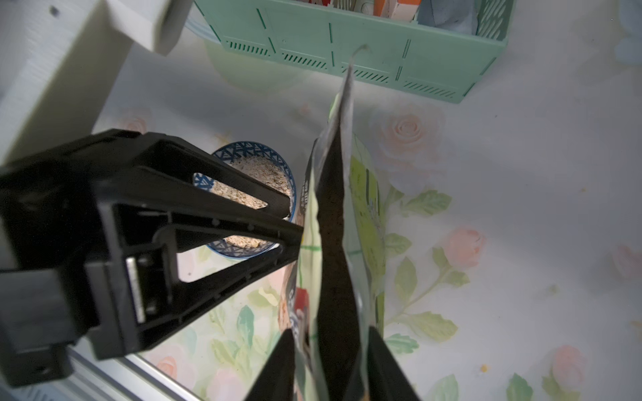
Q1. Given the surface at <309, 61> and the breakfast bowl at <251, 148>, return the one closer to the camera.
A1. the breakfast bowl at <251, 148>

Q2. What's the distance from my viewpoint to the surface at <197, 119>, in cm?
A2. 32.5 cm

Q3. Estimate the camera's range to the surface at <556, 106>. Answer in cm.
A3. 27.7 cm

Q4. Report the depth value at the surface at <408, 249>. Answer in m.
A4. 0.278 m

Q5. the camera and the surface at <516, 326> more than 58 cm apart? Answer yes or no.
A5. no

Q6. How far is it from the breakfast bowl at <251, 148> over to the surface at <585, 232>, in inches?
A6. 15.6 in

